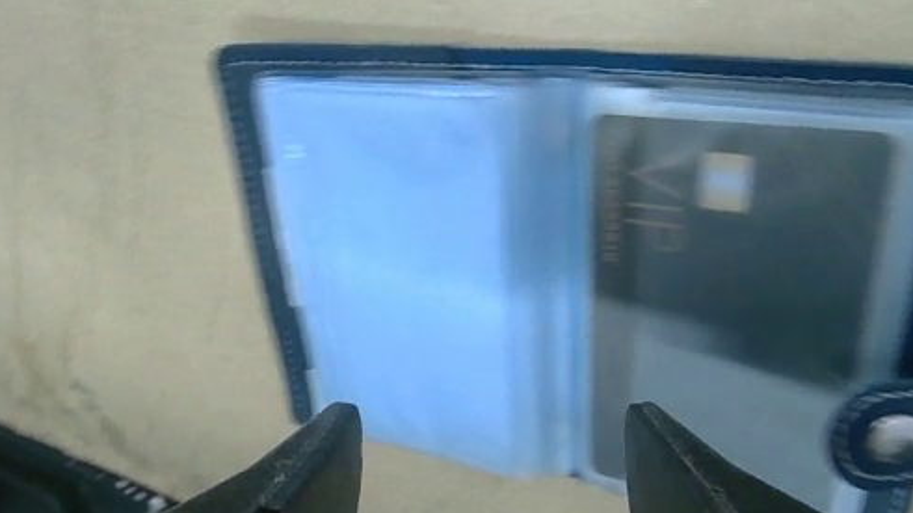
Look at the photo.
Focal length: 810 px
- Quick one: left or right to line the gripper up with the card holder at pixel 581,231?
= right
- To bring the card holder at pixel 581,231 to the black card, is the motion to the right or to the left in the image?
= right
